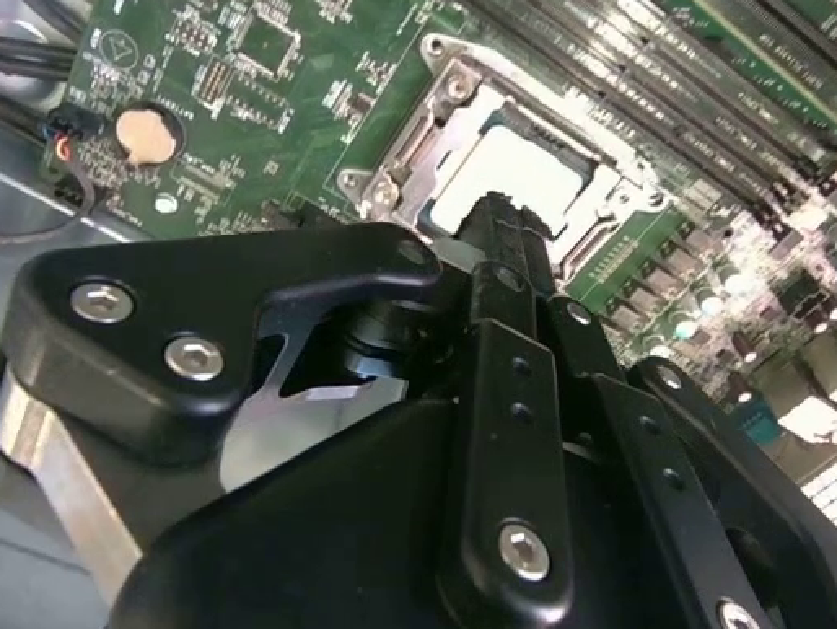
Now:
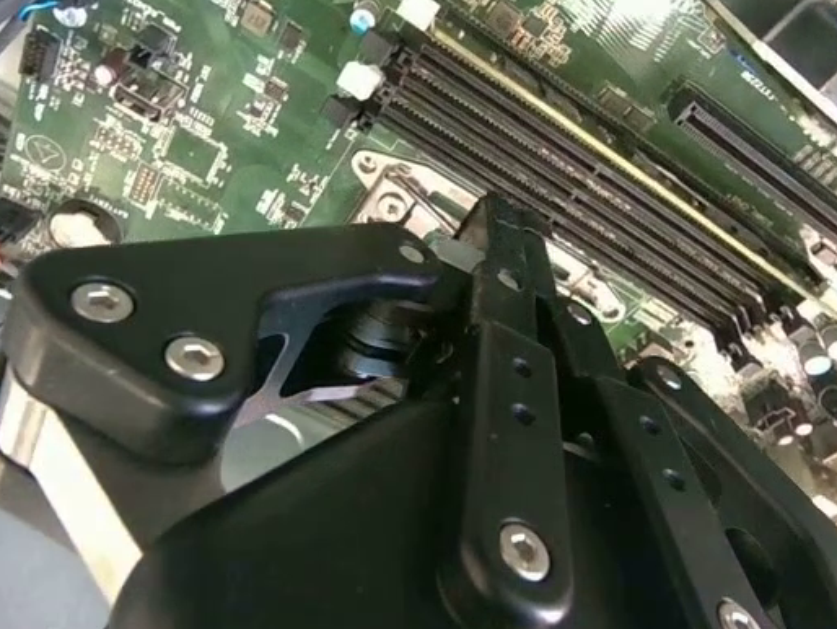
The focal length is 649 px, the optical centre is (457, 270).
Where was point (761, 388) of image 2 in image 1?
[794, 280]
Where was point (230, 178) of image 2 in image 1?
[300, 70]
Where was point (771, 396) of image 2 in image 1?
[802, 288]
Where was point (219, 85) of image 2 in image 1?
out of view
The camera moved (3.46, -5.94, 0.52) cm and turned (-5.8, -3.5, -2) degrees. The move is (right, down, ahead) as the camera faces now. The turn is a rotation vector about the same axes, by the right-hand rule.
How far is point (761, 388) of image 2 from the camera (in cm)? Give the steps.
Same point in image 1: (794, 280)
Lens distortion: small
Without the rotation = (794, 280) rotated by (5.8, 3.5, 2) degrees = (848, 226)
Shift in y = 226 − 388 = -162 px
Pixels from centre = 226 − 270 = -44 px
Depth = (focal length × move down − pixels from centre × move ahead) / shift = (649 × (-5.94) − (-44) × 0.52) / (-162) = (-3855.06 − (-22.88)) / (-162) = -3832.18 / (-162) = 23.7 cm
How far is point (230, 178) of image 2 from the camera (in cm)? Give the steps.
Same point in image 1: (300, 70)
Lens distortion: small
Without the rotation = (300, 70) rotated by (5.8, 3.5, 2) degrees = (345, -6)
Shift in y = -6 − 178 = -184 px
Pixels from centre = -6 − 270 = -276 px
Depth = (focal length × move down − pixels from centre × move ahead) / shift = (649 × (-5.94) − (-276) × 0.52) / (-184) = (-3855.06 − (-143.52)) / (-184) = -3711.54 / (-184) = 20.2 cm
